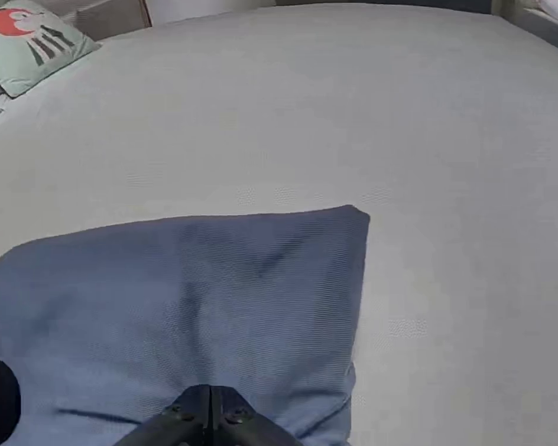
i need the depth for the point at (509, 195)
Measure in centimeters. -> Maybe 21.0 cm.
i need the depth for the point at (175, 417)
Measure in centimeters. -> Maybe 8.1 cm.
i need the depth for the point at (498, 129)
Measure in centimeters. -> Maybe 28.4 cm.
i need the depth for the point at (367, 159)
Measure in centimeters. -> Maybe 25.0 cm.
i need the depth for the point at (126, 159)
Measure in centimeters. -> Maybe 28.7 cm.
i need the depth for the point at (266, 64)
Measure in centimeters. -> Maybe 46.2 cm.
